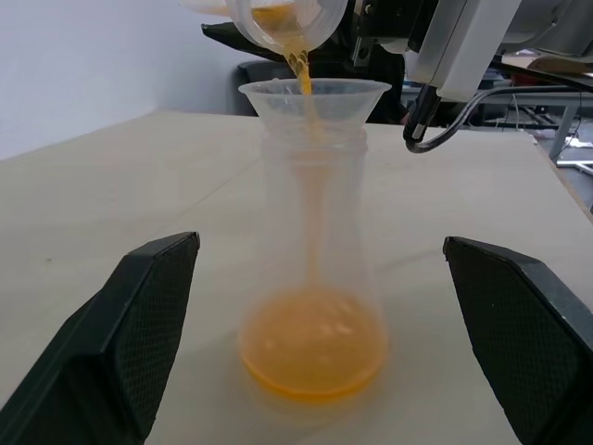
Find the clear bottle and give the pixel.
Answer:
[314, 269]

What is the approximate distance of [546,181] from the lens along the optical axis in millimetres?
458

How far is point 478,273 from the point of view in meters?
0.083

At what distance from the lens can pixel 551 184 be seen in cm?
44.9

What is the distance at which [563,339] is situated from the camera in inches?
2.39

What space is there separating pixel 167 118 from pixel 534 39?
793 millimetres

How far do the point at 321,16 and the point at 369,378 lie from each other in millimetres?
178

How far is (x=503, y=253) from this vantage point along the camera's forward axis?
3.10 inches

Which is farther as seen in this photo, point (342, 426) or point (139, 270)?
point (342, 426)

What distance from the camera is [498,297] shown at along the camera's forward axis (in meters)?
0.076

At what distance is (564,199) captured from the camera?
0.411 m

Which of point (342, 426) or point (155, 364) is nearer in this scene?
point (155, 364)

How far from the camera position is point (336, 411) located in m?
0.180

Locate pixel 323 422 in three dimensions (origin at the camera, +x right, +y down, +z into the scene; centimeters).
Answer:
(1.3, 9.6, 17.5)

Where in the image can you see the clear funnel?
(314,97)

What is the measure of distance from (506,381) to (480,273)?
0.075 feet

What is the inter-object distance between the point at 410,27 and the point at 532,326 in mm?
126

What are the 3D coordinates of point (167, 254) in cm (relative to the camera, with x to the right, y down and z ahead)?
(-2.8, 0.7, 7.8)

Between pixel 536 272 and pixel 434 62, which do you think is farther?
pixel 434 62
